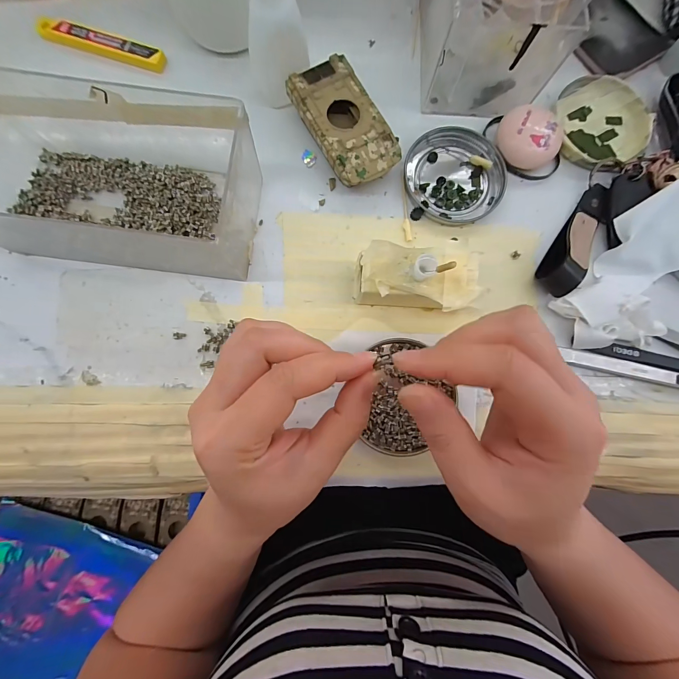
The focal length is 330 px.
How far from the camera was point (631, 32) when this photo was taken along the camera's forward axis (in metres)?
0.286

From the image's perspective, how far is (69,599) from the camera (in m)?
0.455

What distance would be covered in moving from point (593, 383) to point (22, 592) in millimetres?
737

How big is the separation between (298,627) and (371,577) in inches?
3.90

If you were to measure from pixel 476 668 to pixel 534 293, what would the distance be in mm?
236

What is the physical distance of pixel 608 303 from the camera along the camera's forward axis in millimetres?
233

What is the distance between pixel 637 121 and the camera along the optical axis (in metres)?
0.272

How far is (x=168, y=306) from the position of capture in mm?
242

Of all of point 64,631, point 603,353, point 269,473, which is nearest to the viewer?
point 269,473

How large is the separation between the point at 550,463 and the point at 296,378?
0.351ft

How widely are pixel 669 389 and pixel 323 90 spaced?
1.126 feet

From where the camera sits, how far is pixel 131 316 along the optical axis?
9.51 inches

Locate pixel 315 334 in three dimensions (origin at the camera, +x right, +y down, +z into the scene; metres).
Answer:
(-0.017, -0.004, 0.239)

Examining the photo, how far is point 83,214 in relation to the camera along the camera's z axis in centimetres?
24.3

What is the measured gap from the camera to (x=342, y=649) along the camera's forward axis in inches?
7.05

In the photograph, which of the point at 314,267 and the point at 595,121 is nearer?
the point at 314,267

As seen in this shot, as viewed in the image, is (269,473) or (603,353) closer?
(269,473)

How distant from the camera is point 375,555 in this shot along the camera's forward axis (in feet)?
0.929

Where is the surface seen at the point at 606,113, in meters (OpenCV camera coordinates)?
(0.226, -0.192, 0.278)

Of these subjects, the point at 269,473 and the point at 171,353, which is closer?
the point at 269,473

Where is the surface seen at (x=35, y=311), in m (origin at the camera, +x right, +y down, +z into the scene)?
(-0.221, -0.021, 0.238)

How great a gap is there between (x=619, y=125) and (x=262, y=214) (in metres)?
0.308

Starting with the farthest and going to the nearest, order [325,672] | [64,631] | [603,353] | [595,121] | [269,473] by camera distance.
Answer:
[64,631], [595,121], [603,353], [325,672], [269,473]
